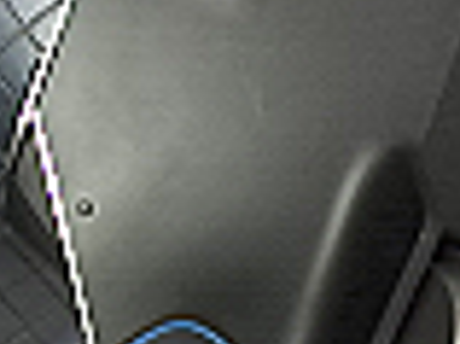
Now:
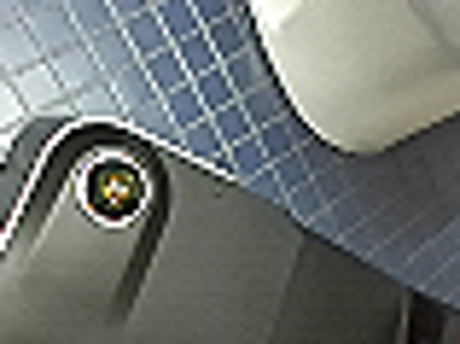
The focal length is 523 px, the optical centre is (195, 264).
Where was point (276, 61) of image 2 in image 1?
out of view
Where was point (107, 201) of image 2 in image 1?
out of view
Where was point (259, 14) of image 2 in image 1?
out of view
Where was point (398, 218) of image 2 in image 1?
out of view
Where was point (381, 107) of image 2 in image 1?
out of view
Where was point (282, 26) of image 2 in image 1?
out of view
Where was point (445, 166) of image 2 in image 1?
out of view
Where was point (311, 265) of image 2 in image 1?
out of view
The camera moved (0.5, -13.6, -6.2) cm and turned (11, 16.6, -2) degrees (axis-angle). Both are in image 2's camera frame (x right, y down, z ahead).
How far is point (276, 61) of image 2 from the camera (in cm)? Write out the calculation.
In image 1: out of view, so can't triangulate
Depth by eye ≈ 76.1 cm
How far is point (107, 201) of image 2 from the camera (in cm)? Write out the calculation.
In image 1: out of view, so can't triangulate
Depth by eye ≈ 37.5 cm
